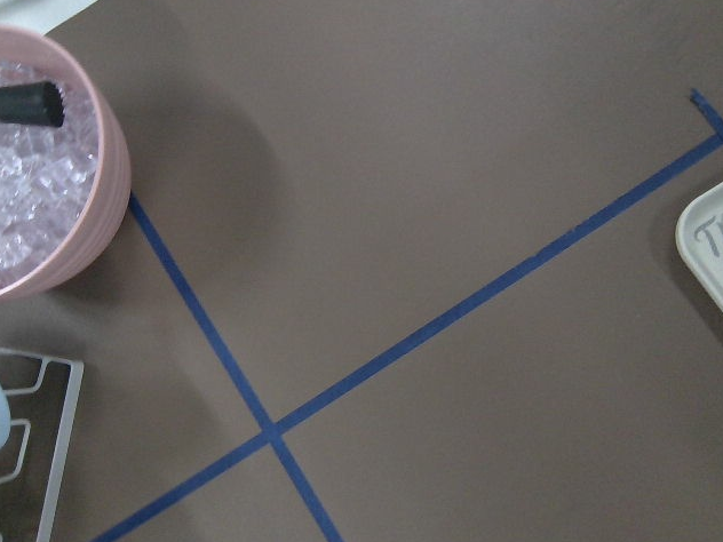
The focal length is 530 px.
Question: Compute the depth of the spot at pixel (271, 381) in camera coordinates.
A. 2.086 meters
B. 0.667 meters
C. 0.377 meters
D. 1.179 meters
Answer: C

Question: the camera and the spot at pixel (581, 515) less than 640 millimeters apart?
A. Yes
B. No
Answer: A

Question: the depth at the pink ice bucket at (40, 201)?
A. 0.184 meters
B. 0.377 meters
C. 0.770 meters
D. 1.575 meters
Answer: B

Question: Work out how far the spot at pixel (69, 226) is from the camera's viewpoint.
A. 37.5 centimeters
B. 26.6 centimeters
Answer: A

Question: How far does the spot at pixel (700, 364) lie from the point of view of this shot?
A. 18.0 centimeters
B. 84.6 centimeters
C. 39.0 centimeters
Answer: C

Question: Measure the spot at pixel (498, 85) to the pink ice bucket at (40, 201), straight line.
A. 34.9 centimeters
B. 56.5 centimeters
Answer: A

